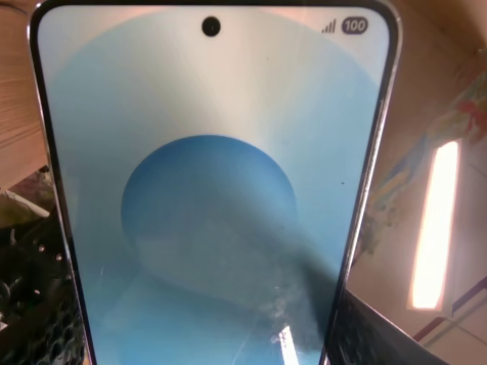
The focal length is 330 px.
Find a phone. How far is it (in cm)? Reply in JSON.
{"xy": [214, 97], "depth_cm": 6.5}
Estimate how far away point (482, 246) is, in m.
2.14
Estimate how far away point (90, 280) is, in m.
0.08
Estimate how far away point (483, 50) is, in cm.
78.6
